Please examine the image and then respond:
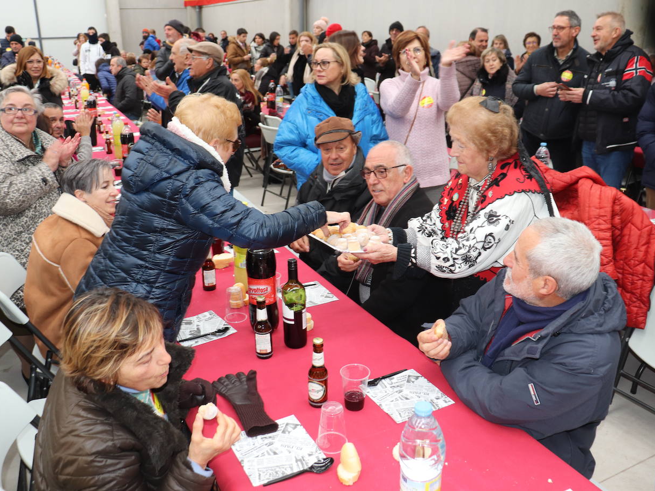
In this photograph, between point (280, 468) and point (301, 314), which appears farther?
point (301, 314)

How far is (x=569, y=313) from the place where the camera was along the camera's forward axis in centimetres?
166

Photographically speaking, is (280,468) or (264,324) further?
(264,324)

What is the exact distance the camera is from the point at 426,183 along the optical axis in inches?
161

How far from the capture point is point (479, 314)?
2049mm

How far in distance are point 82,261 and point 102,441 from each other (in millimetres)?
1277

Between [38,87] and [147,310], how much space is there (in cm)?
575

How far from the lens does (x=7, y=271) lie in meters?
2.81

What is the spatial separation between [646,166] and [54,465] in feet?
15.3

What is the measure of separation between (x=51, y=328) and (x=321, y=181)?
67.6 inches

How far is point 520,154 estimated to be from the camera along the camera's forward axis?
2.29 m

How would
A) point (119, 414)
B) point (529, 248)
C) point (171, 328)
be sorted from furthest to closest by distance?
point (171, 328), point (529, 248), point (119, 414)

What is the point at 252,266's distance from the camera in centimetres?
226

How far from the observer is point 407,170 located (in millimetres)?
2874

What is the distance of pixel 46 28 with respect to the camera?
20509 mm

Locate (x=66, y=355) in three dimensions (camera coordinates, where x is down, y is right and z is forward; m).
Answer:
(0.30, -0.70, 1.44)

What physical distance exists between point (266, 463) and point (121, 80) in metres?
8.29

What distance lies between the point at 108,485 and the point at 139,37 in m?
24.4

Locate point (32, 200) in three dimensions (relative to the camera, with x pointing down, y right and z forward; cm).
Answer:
(-26, -170, 309)

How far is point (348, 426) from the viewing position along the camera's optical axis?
1.69m

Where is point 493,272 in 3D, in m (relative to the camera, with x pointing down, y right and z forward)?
(0.13, 0.77, 2.46)

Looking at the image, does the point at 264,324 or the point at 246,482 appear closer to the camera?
the point at 246,482

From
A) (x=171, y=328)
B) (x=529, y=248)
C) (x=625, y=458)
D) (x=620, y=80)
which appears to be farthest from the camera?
(x=620, y=80)
